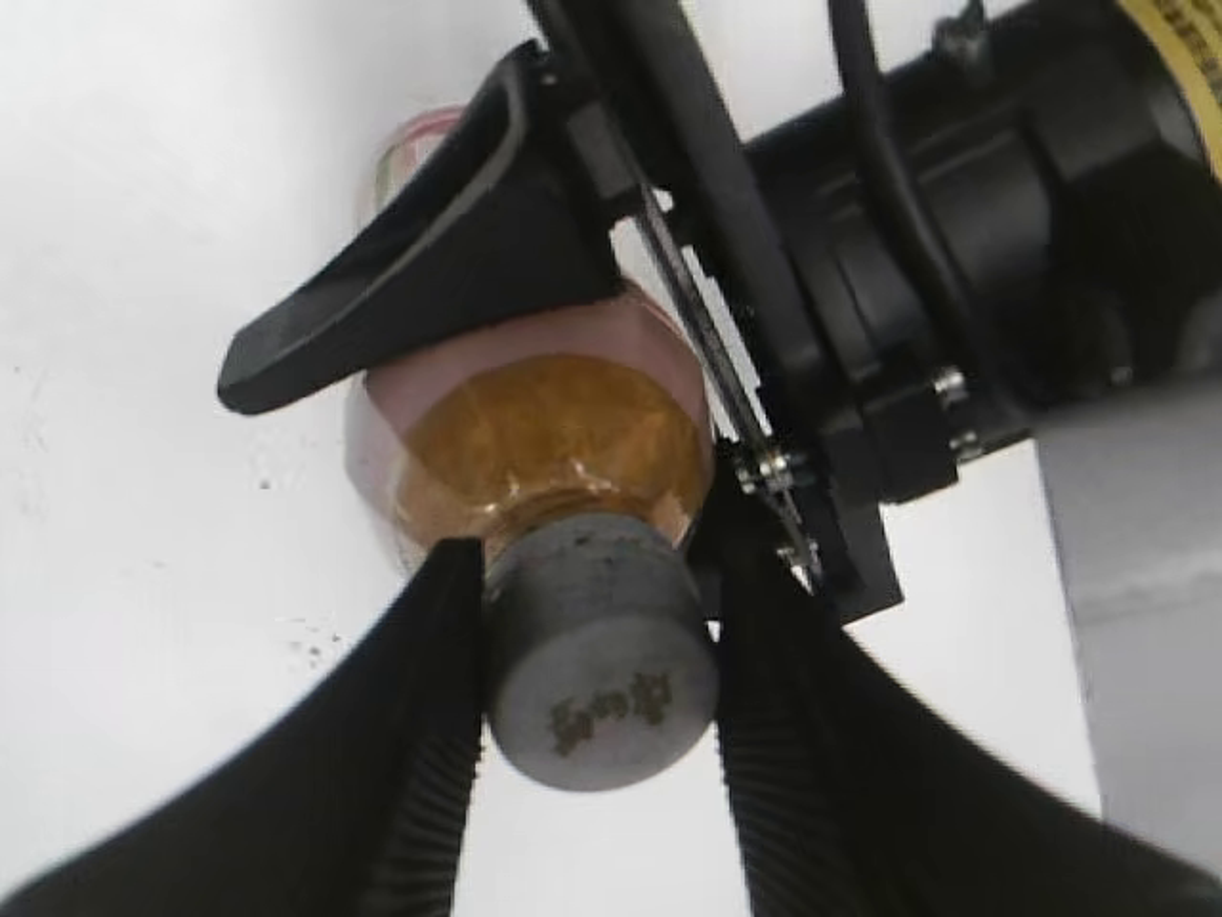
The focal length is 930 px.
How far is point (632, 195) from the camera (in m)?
0.14
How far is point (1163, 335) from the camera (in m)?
0.11
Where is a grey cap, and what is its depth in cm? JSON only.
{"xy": [600, 648], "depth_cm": 10.4}
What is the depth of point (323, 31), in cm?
26.7
